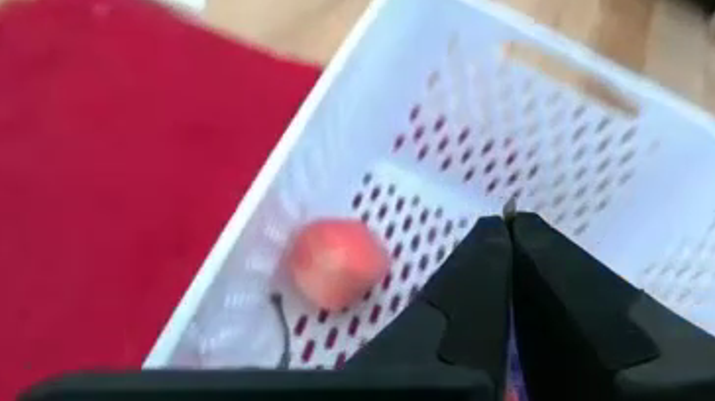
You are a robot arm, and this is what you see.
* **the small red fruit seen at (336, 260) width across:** 3.0 centimeters.
